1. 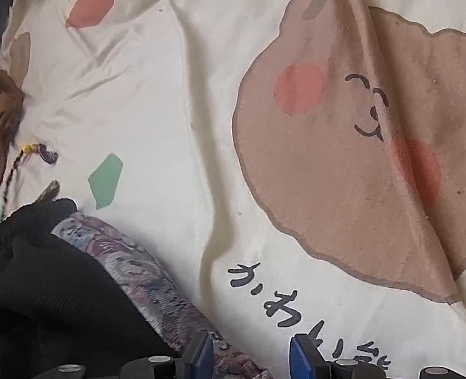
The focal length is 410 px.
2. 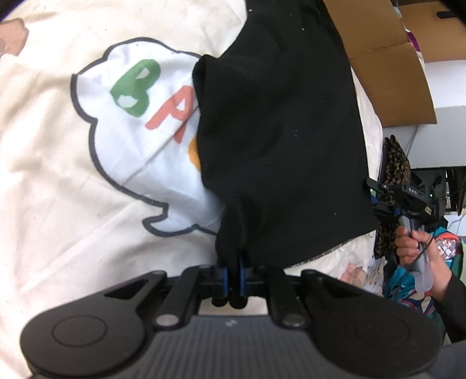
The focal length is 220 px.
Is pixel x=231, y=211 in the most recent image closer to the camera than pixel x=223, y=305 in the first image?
yes
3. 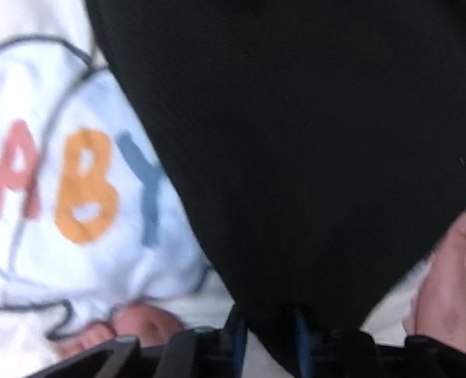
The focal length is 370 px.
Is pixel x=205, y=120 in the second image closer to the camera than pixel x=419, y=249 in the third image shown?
yes
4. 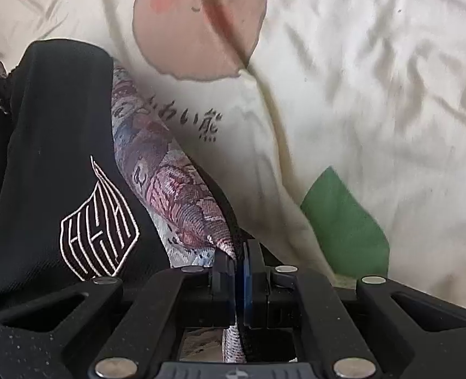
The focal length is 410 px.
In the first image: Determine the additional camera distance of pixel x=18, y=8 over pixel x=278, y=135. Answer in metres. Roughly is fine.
0.30
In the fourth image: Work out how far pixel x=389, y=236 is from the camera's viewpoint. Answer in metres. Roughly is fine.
0.23
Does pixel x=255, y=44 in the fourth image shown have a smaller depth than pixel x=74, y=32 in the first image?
yes
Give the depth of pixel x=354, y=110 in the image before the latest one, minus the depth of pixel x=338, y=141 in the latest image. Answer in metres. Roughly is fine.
-0.07
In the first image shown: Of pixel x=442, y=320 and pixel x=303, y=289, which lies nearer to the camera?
pixel x=442, y=320
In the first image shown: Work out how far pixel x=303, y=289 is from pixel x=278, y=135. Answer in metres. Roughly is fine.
0.09
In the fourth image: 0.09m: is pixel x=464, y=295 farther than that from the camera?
yes
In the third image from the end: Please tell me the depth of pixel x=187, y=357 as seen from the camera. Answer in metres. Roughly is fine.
0.04
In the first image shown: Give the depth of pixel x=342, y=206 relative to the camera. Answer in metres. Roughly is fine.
0.20
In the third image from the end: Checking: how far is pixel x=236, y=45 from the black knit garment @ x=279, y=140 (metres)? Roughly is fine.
0.10
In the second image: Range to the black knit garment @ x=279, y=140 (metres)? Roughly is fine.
0.18
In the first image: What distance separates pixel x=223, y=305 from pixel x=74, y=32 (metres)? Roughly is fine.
0.37
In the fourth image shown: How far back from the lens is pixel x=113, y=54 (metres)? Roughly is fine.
0.41
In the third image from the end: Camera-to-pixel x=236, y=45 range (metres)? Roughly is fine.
0.16
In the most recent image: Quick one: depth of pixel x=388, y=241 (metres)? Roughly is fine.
0.23
